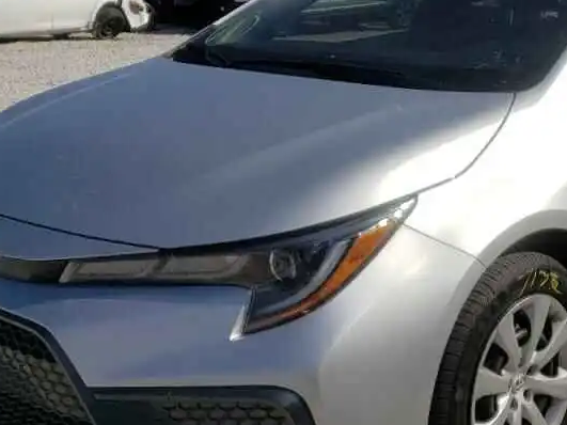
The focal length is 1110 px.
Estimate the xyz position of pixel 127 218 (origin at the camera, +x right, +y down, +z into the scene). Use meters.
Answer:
(-0.37, 0.01, 2.75)

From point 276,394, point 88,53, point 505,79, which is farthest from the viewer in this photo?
point 88,53

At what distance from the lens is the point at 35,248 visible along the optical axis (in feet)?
9.07

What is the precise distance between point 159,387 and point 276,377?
270mm

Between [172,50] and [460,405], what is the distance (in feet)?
6.88

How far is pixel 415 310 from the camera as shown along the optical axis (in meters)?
2.66

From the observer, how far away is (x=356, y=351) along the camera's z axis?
2572mm

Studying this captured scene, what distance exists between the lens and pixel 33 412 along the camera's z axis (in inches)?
111

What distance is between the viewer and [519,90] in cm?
313

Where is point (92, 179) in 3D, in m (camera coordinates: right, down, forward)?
(-0.49, -0.08, 2.94)

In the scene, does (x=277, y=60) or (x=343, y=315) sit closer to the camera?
(x=343, y=315)

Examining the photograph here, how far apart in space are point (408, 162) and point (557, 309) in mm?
660

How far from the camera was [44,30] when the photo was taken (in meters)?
18.1

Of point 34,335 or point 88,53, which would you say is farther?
point 88,53

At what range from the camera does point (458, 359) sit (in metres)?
2.76

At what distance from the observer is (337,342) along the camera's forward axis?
2.55m

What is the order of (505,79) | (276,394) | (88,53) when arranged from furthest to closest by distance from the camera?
(88,53), (505,79), (276,394)

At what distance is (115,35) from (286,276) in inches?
683

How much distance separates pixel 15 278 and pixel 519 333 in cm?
132

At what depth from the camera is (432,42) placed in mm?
3554

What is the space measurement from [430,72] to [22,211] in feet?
4.12

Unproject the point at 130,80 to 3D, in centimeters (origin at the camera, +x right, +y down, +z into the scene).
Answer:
(-50, -44, 376)
